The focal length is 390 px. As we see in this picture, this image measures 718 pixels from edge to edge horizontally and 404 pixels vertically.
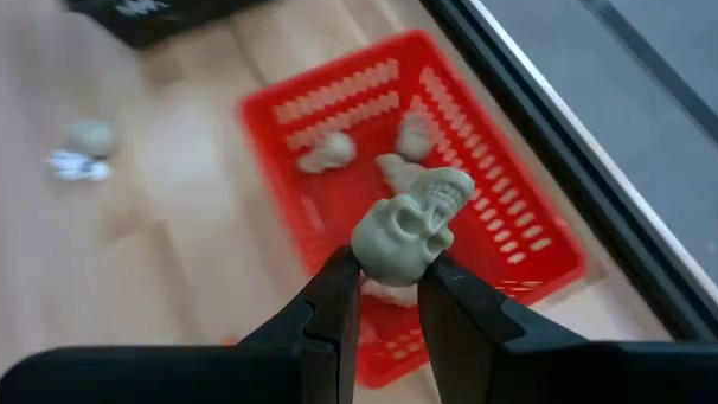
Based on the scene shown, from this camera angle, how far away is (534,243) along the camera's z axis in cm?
19.2

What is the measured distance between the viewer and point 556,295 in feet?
0.714

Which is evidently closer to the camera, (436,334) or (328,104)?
(436,334)

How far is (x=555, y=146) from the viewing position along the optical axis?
0.766 feet

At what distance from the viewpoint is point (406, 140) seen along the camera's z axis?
0.232 m

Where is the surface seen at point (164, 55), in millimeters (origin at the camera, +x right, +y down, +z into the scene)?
(-144, -109, 284)

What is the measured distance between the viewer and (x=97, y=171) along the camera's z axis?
239 mm

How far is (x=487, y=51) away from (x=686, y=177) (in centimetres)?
111.7

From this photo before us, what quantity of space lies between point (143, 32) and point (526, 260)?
0.960 ft

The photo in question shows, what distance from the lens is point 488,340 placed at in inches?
2.48

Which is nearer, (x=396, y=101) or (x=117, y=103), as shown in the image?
(x=396, y=101)

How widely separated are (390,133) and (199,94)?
0.138 metres

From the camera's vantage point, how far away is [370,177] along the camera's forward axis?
0.241 metres

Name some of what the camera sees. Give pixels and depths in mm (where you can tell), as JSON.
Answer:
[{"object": "red mesh basket", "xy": [518, 217]}, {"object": "beige-grey plastic skull", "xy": [406, 232], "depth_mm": 102}]

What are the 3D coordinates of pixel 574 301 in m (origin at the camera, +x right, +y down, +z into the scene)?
(0.122, 0.056, 0.217)

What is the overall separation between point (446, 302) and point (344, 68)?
0.159 meters

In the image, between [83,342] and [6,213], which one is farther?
[6,213]

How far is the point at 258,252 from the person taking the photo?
0.754 ft
